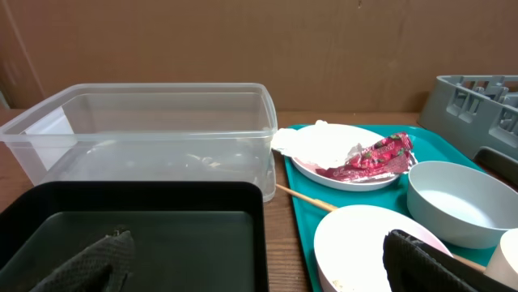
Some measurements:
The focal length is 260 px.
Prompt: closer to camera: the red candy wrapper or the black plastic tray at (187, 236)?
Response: the black plastic tray

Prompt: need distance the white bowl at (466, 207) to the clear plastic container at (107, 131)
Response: around 564 mm

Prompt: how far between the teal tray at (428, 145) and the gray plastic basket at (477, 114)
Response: around 89 mm

